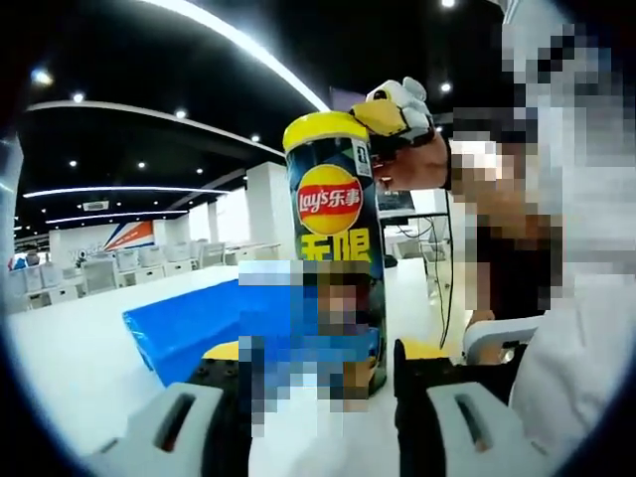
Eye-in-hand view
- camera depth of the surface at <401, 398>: 6.0 cm
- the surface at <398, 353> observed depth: 8.8 cm
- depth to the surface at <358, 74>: 203.7 cm
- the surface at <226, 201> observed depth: 533.6 cm
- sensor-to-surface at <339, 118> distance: 12.9 cm
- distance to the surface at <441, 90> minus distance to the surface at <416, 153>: 195.3 cm
